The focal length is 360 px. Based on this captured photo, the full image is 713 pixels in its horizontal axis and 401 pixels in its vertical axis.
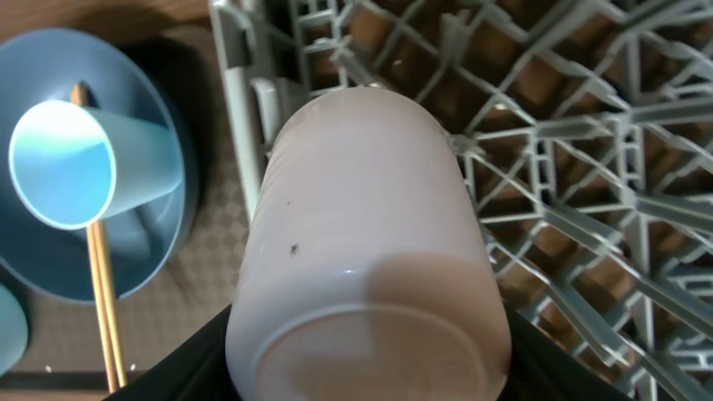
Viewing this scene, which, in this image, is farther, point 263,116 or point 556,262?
point 556,262

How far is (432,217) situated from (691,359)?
265 mm

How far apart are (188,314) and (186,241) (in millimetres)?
67

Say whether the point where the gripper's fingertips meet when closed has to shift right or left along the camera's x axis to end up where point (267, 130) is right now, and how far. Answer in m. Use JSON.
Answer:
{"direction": "left", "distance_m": 0.047}

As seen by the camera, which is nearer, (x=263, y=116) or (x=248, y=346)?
(x=248, y=346)

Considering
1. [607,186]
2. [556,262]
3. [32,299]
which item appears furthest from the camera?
[32,299]

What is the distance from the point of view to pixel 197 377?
6.5 centimetres

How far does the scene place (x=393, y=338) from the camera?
6.3cm

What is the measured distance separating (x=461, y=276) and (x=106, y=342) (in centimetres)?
29.0

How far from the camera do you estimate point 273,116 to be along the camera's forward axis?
0.206 m

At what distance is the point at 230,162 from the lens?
28.6cm

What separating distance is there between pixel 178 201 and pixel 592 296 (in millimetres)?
316

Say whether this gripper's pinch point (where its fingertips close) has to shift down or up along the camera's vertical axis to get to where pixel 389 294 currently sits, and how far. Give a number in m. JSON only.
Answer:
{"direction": "up", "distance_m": 0.019}

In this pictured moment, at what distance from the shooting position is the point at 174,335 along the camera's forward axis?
1.061 feet

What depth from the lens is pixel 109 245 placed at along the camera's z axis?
0.318 meters

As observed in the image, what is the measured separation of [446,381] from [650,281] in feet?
0.728

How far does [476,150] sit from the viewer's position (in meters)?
0.237

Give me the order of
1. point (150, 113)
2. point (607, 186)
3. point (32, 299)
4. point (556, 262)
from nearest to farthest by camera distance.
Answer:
point (607, 186), point (556, 262), point (150, 113), point (32, 299)

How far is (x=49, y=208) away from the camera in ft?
0.746

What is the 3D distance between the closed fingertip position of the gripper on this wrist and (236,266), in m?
0.227

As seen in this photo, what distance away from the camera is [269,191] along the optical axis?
9.5cm

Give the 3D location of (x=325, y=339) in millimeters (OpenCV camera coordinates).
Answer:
(-5, 24, 63)

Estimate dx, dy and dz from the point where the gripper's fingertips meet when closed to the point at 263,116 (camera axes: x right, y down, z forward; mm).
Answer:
(-48, -79, 98)

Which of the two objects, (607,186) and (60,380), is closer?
(607,186)

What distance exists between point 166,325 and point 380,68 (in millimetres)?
287

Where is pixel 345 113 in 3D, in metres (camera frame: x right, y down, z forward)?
(-0.002, -0.025, 0.105)

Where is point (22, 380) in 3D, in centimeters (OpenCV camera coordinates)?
(-33.6, 18.5, 36.6)
